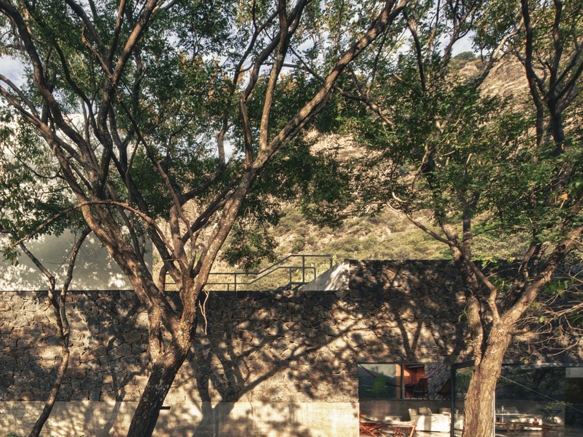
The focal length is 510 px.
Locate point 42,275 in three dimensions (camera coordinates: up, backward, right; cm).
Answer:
(-130, -1153, -574)

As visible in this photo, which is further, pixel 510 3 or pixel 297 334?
pixel 297 334

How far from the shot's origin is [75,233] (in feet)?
37.1

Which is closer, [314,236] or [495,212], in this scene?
[495,212]

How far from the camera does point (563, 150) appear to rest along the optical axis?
8516 mm

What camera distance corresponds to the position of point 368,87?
10.4 meters

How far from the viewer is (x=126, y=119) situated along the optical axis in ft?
33.8

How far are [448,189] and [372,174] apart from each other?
173 cm

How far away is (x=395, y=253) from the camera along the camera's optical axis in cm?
3405

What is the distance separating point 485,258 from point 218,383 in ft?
20.9

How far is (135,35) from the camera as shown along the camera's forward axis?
8.13m

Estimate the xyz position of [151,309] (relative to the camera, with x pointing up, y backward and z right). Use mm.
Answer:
(-1611, -8937, -2482)

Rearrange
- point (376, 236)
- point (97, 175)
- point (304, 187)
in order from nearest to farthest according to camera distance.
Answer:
point (97, 175), point (304, 187), point (376, 236)

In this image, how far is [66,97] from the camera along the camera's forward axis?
11.1 m

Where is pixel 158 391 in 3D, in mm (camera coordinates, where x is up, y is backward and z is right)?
(-2868, -8370, -2213)

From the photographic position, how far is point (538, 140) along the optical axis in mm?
8970

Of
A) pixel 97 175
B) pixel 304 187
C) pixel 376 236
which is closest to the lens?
pixel 97 175

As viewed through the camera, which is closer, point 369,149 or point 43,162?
point 369,149

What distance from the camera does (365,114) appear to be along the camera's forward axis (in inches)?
384

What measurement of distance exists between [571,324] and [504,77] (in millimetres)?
36490

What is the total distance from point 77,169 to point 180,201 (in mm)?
2518

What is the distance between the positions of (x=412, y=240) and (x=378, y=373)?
66.1ft

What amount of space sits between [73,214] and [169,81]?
3724 millimetres
